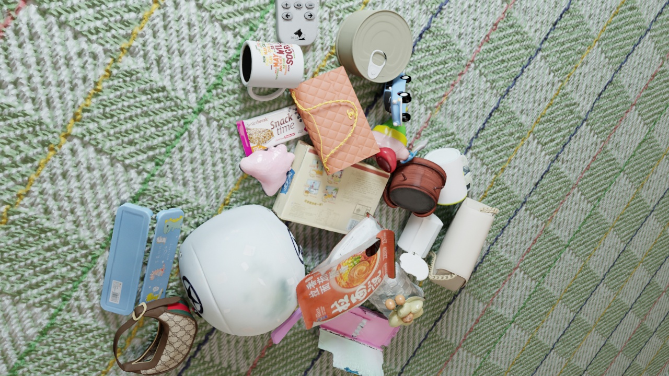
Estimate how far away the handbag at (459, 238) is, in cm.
109.9
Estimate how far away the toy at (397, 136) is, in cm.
97.3
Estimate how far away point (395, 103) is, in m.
0.900
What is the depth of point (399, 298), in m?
1.049
